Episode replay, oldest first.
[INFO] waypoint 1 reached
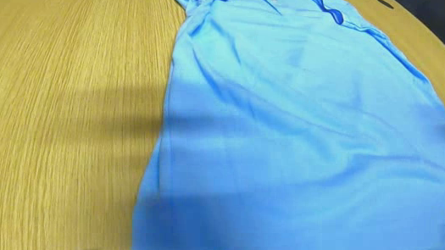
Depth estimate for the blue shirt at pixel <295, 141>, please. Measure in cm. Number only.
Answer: 20.9
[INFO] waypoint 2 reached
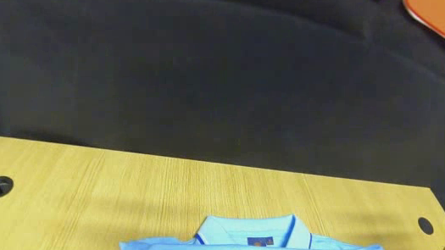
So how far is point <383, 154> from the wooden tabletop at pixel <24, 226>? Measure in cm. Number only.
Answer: 67.9
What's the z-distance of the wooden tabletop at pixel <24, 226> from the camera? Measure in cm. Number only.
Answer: 27.6
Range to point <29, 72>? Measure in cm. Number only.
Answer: 36.1
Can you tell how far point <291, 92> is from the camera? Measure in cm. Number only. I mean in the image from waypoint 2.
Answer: 42.1
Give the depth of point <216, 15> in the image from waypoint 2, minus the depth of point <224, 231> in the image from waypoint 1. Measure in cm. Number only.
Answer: 18.4
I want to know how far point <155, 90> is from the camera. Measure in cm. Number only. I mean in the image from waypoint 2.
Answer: 40.9
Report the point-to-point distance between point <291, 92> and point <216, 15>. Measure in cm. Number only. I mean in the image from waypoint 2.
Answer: 17.5
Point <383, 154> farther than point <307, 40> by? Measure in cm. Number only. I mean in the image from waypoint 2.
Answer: 14.7
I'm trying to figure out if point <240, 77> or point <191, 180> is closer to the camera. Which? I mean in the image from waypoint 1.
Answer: point <191, 180>
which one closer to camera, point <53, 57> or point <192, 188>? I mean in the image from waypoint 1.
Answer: point <192, 188>
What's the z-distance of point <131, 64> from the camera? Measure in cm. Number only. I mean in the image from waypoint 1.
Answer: 24.8
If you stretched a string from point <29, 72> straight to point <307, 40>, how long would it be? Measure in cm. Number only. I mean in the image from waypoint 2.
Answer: 43.7
